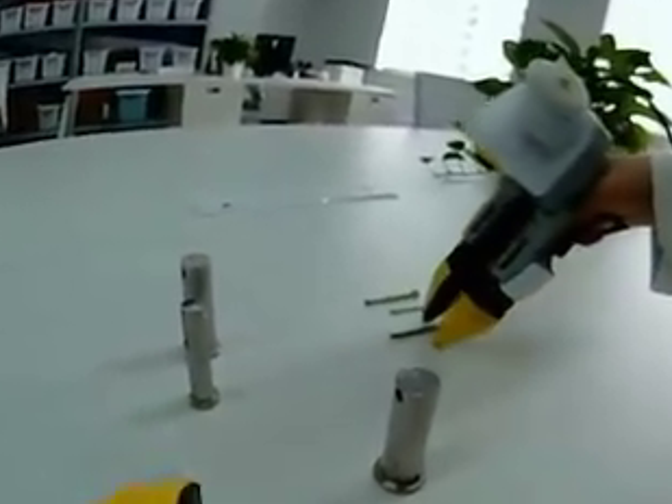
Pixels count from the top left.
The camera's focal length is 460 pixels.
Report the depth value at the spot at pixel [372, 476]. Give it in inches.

About 8.3 inches.

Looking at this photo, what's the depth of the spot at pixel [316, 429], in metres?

0.240 metres.

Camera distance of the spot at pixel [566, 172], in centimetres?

23.5 centimetres from the camera.

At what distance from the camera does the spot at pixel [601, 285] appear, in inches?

Approximately 17.7 inches.

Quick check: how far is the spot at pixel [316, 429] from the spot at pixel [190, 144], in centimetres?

74.8 centimetres

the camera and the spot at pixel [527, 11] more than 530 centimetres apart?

No

